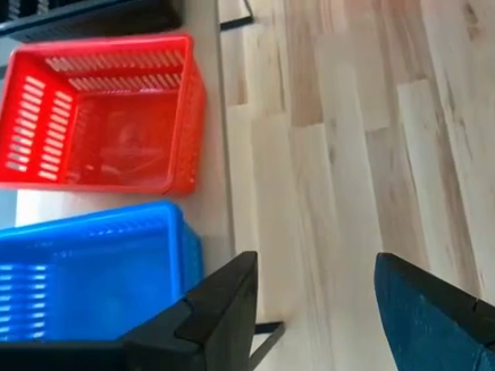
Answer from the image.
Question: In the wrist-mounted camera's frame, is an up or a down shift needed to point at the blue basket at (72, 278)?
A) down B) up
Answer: A) down

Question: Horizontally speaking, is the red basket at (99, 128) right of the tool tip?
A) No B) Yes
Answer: A) No

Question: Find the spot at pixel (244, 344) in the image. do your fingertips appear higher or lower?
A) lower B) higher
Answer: B) higher

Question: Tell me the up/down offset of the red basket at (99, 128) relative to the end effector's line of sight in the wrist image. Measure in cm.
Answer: 1.0 centimetres up

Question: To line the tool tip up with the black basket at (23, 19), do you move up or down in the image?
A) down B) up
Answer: B) up

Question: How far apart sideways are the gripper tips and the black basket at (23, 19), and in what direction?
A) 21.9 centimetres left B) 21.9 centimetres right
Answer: A) 21.9 centimetres left

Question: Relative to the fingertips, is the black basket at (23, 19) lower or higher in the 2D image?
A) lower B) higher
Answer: B) higher

